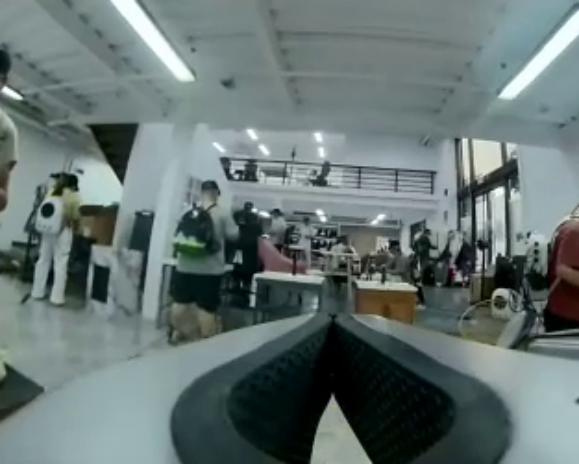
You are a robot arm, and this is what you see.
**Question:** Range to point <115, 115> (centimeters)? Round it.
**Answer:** 359 cm

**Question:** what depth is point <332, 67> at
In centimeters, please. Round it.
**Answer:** 240 cm

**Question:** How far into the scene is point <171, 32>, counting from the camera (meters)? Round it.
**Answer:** 2.09 m

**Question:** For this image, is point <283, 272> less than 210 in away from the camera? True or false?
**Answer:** true

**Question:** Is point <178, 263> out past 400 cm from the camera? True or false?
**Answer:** false

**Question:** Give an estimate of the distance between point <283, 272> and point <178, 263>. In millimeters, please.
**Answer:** 1237 mm

